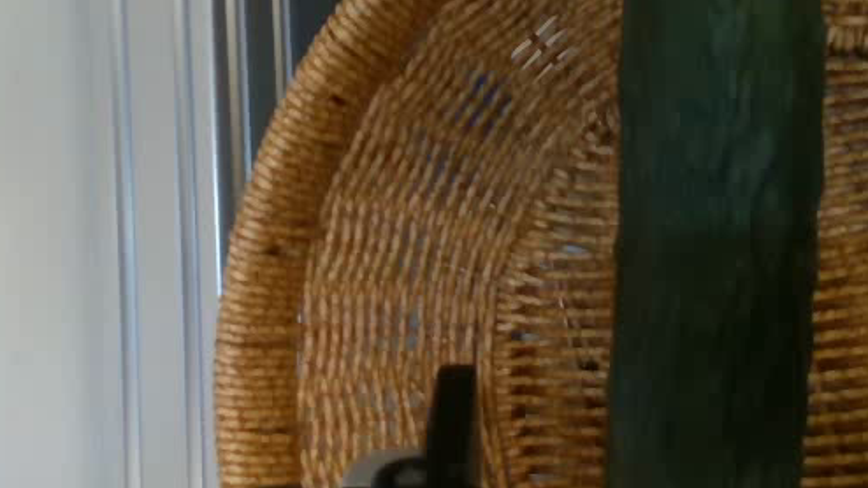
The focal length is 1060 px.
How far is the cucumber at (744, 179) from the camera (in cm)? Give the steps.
Physical size: about 3.7 cm
Endpoints: (621, 175), (821, 182)
Size in pixels = sqrt((821 - 621)^2 + (182 - 175)^2) = 200 px
Depth = focal length * physical size / size in pixels = 1060 * 3.7 / 200 = 19.6 cm
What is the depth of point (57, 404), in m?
0.405
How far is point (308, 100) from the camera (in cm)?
24.8
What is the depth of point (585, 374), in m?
0.293
